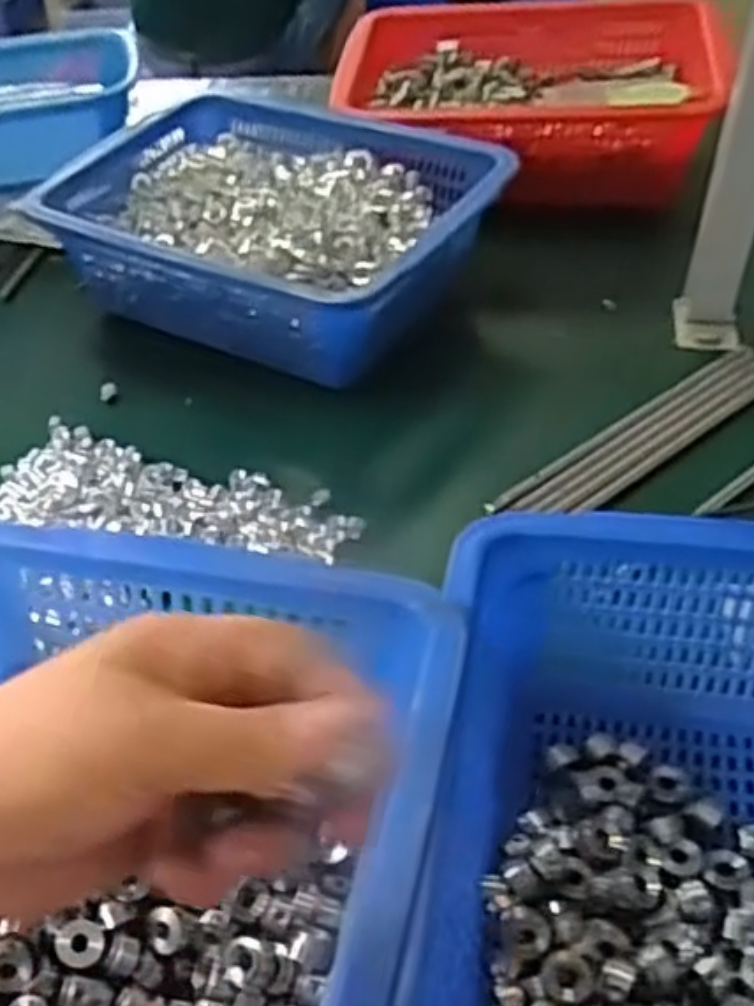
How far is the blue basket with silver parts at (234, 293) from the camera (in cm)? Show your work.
Opposite edges: (45, 180), (436, 309)
Real size ≈ 31.8 cm
Apparent size = √((436 − 45)² + (309 − 180)²) = 412 px
Focal length ≈ 1060 px
Depth = focal length × real size / apparent size = 1060 × 31.8 / 412 = 81.8 cm
